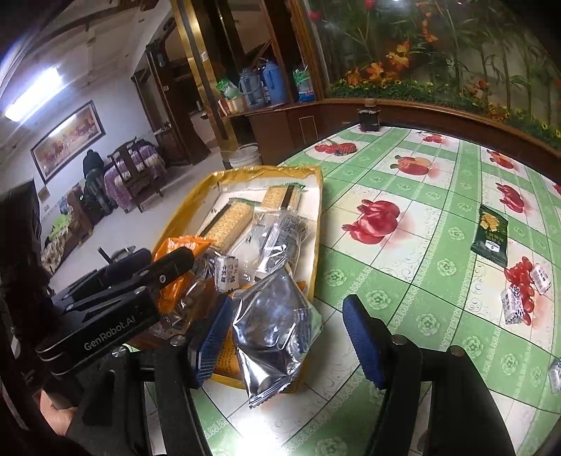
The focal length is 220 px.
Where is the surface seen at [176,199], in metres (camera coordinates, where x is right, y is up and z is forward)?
(-1.349, 0.515, 2.374)

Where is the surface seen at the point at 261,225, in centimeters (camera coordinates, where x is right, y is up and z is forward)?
(-2.5, 1.7, 21.9)

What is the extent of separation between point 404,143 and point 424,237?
0.312 metres

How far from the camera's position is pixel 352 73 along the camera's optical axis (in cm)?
99.0

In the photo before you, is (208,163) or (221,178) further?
(208,163)

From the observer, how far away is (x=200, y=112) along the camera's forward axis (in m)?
3.318

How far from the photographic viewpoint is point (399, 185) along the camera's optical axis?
29.3 centimetres

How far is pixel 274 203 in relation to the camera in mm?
287

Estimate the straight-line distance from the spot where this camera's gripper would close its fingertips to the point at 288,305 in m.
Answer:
0.011

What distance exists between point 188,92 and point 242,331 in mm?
4259

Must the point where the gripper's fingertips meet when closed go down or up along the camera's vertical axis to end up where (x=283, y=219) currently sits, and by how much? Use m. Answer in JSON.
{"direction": "up", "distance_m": 0.060}

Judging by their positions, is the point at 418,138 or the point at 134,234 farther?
the point at 134,234

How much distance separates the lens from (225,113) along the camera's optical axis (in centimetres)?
169.5

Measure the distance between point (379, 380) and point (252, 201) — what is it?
280mm

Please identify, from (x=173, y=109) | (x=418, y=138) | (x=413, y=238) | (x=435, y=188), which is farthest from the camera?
(x=173, y=109)

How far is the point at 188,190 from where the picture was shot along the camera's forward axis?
2.486 metres

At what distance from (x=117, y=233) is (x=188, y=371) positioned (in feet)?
10.415

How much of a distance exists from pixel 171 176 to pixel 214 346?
381.0 centimetres

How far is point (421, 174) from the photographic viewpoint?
302mm

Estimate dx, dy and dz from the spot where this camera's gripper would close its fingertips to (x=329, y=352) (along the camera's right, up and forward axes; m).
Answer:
(0.033, -0.052, 0.025)

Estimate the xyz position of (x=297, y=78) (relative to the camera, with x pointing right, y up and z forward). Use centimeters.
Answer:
(7.9, 112.9, 118.4)

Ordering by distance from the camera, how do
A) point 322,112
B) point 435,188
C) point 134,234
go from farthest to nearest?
1. point 134,234
2. point 322,112
3. point 435,188

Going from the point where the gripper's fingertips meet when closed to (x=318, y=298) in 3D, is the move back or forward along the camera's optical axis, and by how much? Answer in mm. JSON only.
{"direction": "forward", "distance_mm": 65}

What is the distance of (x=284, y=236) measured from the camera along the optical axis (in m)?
0.209

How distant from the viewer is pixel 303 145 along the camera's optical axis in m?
1.444

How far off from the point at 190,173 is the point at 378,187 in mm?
3257

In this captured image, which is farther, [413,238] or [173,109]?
[173,109]
